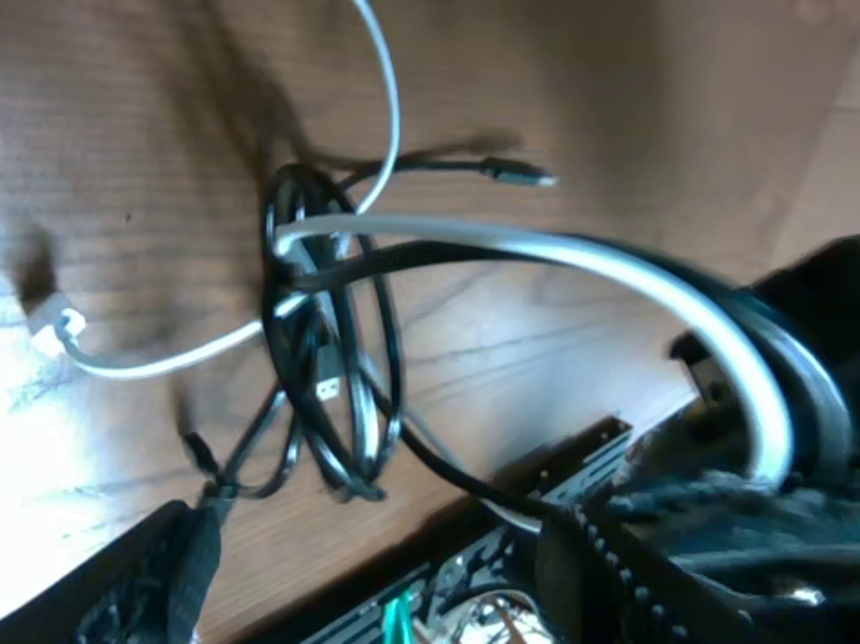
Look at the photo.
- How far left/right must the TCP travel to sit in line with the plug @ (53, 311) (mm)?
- 104 millimeters left.
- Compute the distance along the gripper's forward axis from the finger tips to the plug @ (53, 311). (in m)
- About 0.100 meters along the axis.
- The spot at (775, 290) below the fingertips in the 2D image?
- No.
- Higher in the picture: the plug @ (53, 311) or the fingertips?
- The plug @ (53, 311) is higher in the picture.
